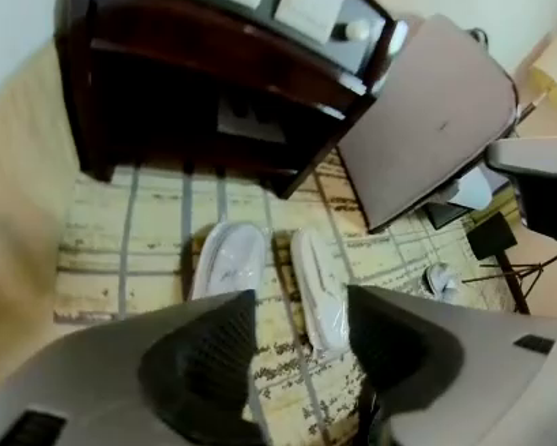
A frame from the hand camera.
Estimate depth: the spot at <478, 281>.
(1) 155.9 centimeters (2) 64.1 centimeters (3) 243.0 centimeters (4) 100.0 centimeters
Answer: (4) 100.0 centimeters
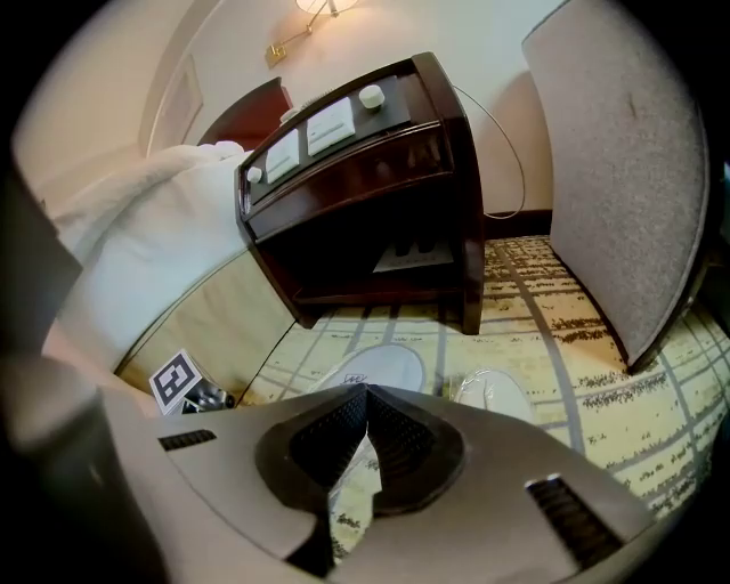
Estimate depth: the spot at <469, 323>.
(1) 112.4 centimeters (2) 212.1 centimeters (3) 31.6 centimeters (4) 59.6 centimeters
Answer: (3) 31.6 centimeters
